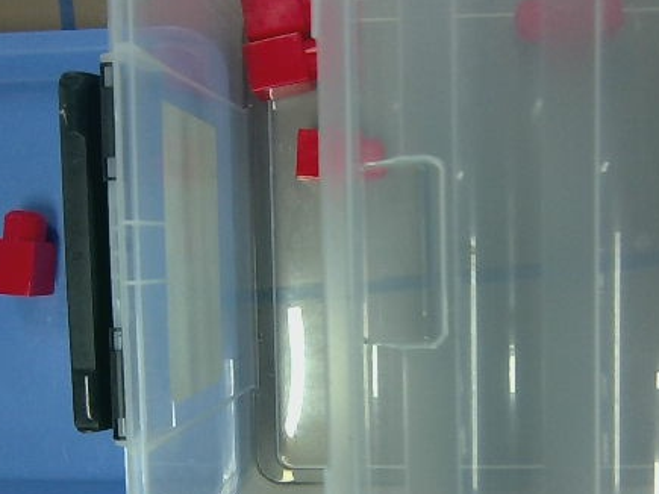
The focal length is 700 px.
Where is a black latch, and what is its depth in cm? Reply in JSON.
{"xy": [85, 93], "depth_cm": 30.2}
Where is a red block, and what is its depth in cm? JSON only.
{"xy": [21, 258], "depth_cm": 46.6}
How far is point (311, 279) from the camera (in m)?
0.464
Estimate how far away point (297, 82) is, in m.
0.430
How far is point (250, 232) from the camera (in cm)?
46.4
